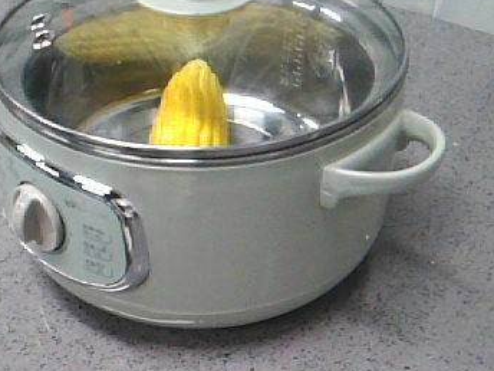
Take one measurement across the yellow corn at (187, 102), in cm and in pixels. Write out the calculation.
Physical size ≈ 4.0 cm
Edge pixels: (161, 102), (224, 102)
Apparent size = 224 - 161 = 63 px
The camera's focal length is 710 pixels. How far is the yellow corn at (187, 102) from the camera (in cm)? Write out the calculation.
Distance = focal length · physical size / apparent size = 710 · 4.0 / 63 = 45.1 cm
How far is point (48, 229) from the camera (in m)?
0.37
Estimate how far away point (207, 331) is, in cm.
43.1
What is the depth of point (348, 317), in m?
0.43
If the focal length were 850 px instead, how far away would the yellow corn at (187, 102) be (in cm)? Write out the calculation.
Distance = focal length · physical size / apparent size = 850 · 4.0 / 63 = 54.0 cm
